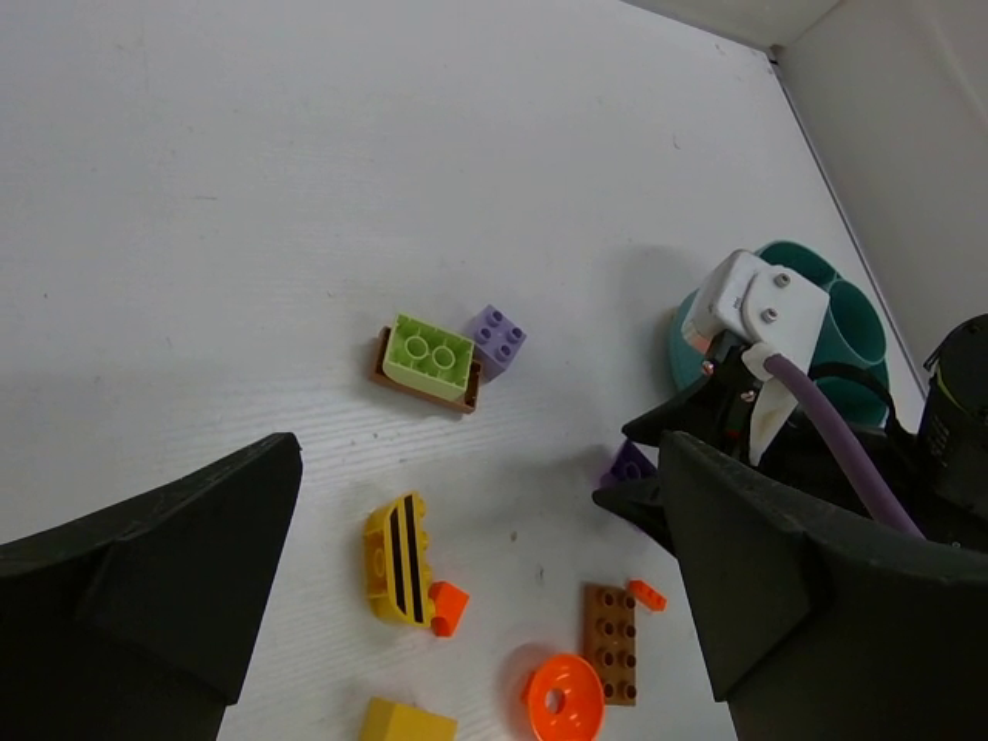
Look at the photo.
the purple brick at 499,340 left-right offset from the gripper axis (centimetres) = 0.7 to the right
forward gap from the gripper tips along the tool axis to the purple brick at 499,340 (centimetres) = 16.9
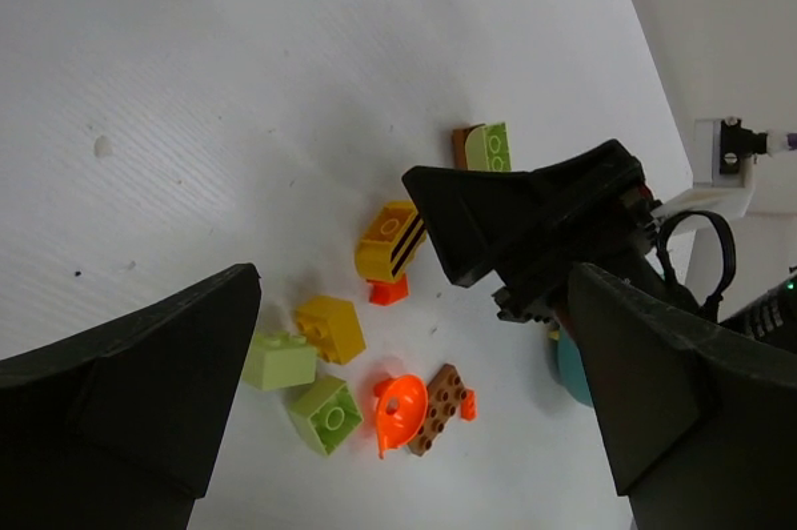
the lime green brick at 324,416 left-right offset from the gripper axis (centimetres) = 5.5 to the left
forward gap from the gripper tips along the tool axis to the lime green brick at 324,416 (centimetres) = 1.8
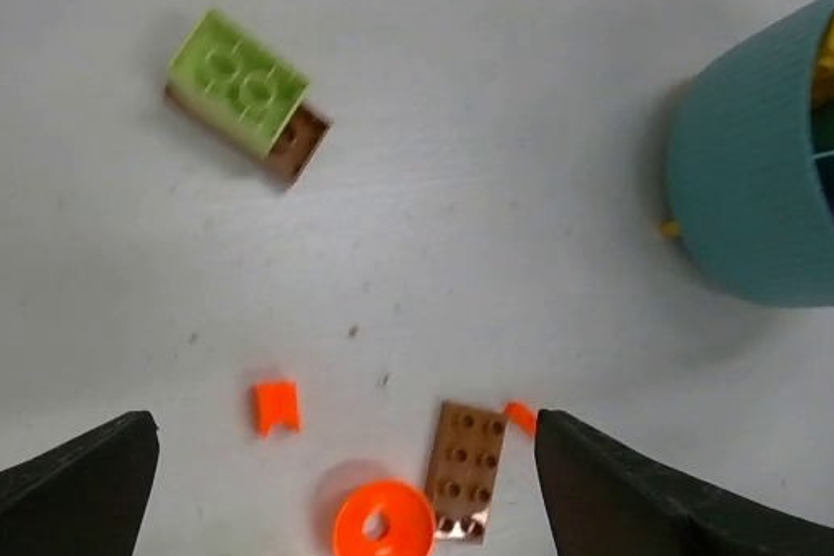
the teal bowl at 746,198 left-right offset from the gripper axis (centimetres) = 17.7 to the right
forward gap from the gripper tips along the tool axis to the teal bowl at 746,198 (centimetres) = 15.1
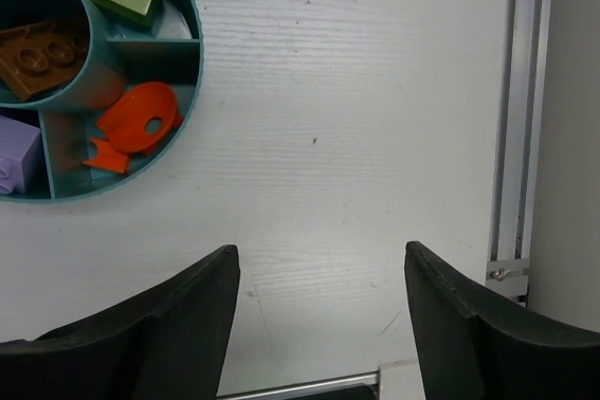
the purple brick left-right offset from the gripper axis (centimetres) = 13.4 to the left
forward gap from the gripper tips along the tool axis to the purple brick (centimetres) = 5.5
